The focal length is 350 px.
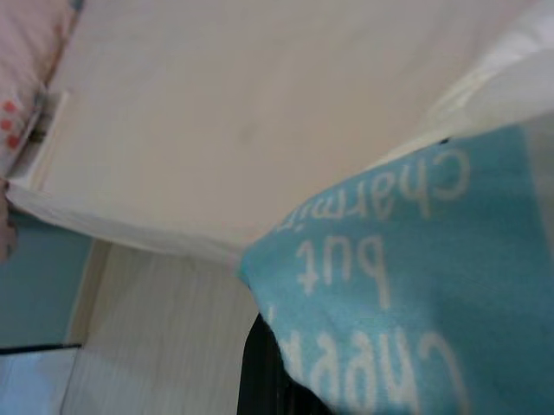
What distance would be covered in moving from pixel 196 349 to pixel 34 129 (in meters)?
0.713

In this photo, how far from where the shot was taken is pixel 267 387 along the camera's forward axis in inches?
2.46

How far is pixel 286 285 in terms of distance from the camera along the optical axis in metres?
0.069

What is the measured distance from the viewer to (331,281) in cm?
6.6

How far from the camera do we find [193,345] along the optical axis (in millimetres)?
1061

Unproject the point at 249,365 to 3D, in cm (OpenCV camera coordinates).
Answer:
(-0.6, 3.0, 6.8)

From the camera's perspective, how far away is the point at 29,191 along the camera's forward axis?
667mm

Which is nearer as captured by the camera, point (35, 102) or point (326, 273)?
point (326, 273)

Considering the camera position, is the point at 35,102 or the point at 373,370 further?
the point at 35,102

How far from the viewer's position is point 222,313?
1.020 meters

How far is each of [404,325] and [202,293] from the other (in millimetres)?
1090

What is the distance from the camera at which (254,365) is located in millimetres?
67

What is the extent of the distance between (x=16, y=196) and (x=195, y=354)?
0.631 m

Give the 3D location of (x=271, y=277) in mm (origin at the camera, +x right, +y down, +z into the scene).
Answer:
(-2, 14, 72)

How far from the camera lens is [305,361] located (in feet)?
0.206

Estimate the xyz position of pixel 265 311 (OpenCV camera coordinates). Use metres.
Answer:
(-0.003, 0.021, 0.071)

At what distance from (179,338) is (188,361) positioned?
8.0 cm

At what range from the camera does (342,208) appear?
7.3 cm
